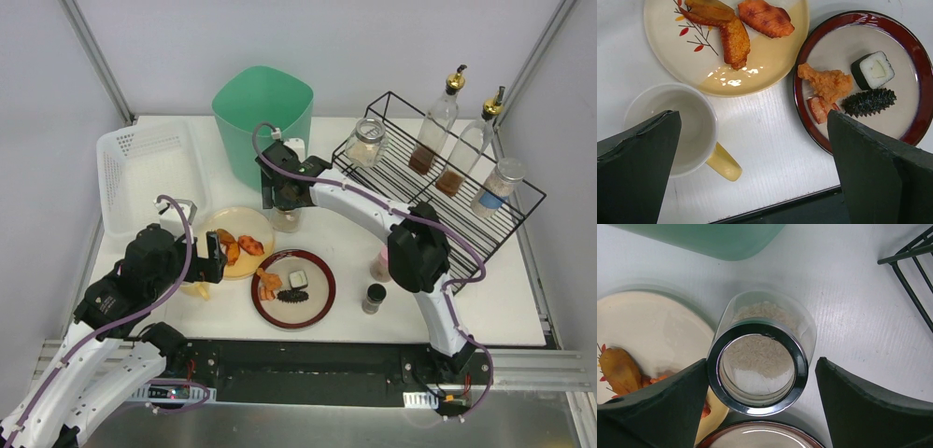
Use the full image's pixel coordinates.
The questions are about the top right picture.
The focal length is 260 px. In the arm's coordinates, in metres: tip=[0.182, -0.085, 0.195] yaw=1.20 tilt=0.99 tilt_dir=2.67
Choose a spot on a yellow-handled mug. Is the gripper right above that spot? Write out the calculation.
Yellow-handled mug: at (689, 117)
Where the gripper would land: (732, 115)
Offset right in the picture ≈ -0.044 m
Offset up in the picture ≈ -0.002 m
Picture right, in the arm's axes = (cos(yaw), sin(yaw)) = (cos(1.20), sin(1.20)) = (0.362, 0.932)
Picture up, in the arm's axes = (-sin(yaw), cos(yaw)) = (-0.932, 0.362)
Move = offset right · picture right + offset up · picture up = -0.044 · (0.362, 0.932) + (-0.002) · (-0.932, 0.362) = (-0.014, -0.042) m
Target = tip + move = (0.182, -0.085) + (-0.014, -0.042) = (0.168, -0.127) m
Distance to move = √((-0.014)² + (-0.042)²) = 0.044 m
Lined up (within 0.02 m)? 0.044 ≥ 0.02, so no
